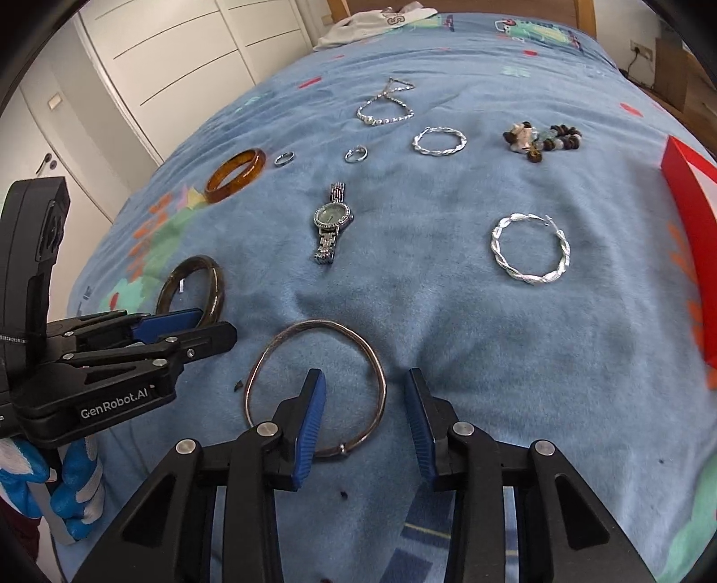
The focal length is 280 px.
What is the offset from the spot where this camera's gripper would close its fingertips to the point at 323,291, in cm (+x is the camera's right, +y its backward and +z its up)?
(-2.2, -0.8, 4.4)

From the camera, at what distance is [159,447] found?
0.114m

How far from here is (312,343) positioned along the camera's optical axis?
126 millimetres

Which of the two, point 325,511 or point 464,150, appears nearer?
point 325,511

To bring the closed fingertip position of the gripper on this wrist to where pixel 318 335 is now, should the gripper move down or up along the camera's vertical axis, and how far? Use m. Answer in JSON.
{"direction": "up", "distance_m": 0.023}

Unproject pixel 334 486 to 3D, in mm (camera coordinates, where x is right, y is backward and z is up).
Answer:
(-12, -92, -71)

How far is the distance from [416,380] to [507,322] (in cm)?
4.4

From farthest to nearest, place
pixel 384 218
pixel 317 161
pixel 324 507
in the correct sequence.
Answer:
1. pixel 317 161
2. pixel 384 218
3. pixel 324 507

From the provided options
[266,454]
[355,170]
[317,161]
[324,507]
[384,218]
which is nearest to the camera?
[266,454]

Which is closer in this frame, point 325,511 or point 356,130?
point 325,511

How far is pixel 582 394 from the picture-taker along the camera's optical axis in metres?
0.078

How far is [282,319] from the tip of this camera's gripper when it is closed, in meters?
0.053

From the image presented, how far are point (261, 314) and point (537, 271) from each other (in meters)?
0.140

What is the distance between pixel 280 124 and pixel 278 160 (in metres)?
0.099

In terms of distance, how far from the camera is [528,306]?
0.329 feet

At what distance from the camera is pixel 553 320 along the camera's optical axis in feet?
0.308

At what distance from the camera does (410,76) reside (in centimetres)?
26.9

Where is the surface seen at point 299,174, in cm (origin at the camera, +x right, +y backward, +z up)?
(-5.3, -19.8, 10.5)

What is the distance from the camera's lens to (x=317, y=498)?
9.1 cm

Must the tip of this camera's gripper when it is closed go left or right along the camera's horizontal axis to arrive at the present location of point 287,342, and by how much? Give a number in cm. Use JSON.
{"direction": "left", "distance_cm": 3.9}

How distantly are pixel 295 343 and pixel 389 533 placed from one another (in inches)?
3.72

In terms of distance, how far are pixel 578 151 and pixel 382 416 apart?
22.4 cm

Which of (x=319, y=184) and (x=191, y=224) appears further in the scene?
(x=191, y=224)

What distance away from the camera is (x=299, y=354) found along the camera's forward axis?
12.5cm

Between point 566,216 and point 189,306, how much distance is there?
0.243m

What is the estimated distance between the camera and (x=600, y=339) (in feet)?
0.272

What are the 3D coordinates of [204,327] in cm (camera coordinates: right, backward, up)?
(-8.7, -13.2, -1.2)
